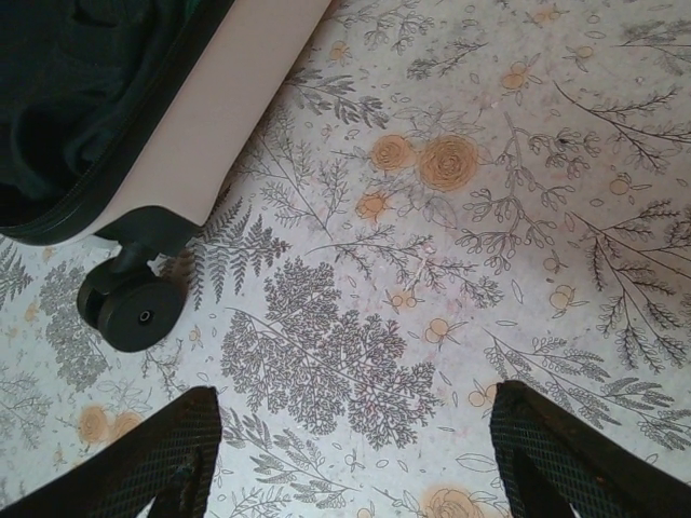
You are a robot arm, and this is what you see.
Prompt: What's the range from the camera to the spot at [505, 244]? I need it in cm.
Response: Roughly 24.1 centimeters.

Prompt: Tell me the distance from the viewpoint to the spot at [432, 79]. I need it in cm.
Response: The depth is 28.7 centimeters.

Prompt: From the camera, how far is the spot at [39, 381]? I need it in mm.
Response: About 366 millimeters from the camera.

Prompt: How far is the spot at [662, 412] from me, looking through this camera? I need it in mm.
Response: Estimated at 194 millimeters.

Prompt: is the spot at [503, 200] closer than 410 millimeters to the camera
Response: yes

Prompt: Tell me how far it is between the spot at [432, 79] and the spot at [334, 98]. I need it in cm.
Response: I'd say 7.4 centimeters.

